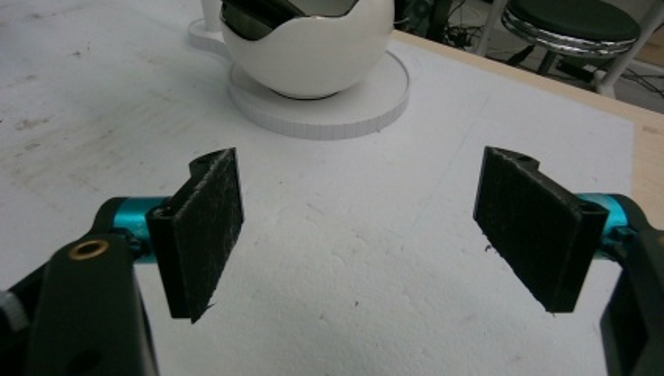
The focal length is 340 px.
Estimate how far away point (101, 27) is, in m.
0.384
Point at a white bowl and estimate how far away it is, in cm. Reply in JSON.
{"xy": [318, 52], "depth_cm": 22.7}
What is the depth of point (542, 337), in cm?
17.0
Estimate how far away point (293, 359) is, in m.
0.158
